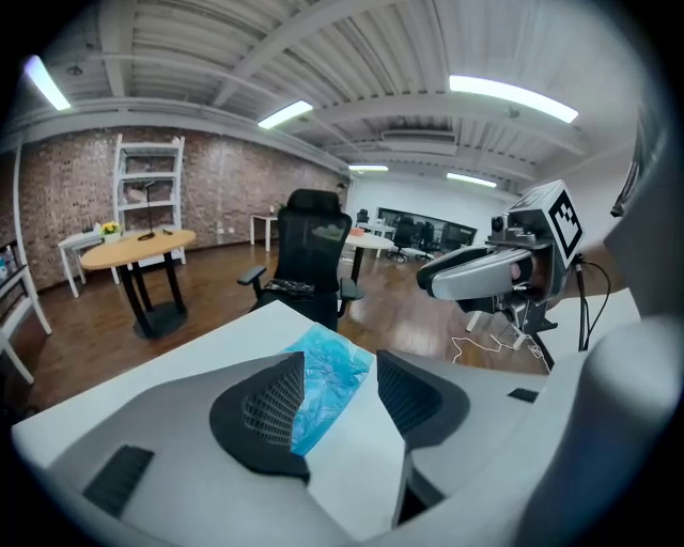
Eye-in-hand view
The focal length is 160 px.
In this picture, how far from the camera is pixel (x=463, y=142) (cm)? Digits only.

235

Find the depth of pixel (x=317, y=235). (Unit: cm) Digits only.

106

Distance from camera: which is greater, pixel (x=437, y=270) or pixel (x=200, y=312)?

pixel (x=200, y=312)

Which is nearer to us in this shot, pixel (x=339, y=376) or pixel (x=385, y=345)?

pixel (x=339, y=376)

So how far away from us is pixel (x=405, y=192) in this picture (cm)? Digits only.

492

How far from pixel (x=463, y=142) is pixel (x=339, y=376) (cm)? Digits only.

444

